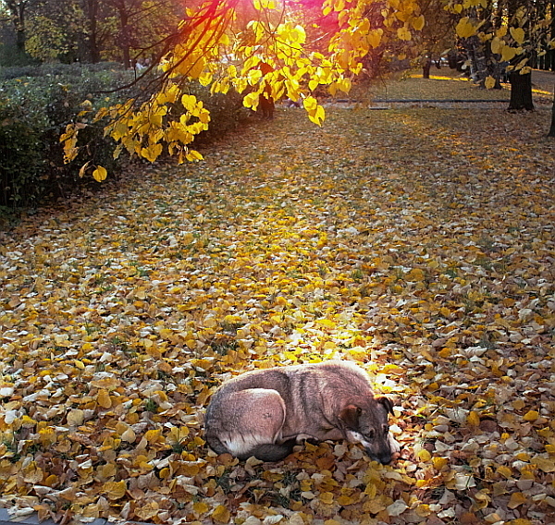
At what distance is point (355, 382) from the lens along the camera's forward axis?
389 centimetres

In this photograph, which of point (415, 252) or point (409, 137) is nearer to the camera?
point (415, 252)

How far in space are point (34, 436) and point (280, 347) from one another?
7.12 ft

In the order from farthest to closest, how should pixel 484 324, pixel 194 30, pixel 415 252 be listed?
pixel 415 252
pixel 484 324
pixel 194 30

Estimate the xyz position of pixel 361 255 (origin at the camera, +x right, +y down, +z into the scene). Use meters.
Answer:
(1.08, -0.09, 7.70)

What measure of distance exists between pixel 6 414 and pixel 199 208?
644 centimetres

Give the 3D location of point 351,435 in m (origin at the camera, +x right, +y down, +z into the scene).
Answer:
(0.47, 1.09, 3.74)

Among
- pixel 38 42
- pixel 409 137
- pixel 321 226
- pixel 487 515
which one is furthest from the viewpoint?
pixel 38 42

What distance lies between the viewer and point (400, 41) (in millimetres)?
15969

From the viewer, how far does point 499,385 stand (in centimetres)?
459

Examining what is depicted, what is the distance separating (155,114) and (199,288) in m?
3.18

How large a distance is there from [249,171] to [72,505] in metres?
10.3

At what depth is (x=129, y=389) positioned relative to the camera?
15.9 feet

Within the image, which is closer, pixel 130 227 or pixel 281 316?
pixel 281 316

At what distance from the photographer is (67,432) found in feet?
14.0

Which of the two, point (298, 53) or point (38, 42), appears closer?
point (298, 53)

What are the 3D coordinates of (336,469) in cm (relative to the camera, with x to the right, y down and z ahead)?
(38, 132, 380)

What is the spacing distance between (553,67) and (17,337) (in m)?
48.6

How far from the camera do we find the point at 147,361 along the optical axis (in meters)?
5.26

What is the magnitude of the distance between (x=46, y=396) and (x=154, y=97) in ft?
8.17

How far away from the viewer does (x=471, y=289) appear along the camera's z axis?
636 centimetres

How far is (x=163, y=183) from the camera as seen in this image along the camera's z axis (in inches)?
488

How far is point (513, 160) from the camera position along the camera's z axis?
487 inches
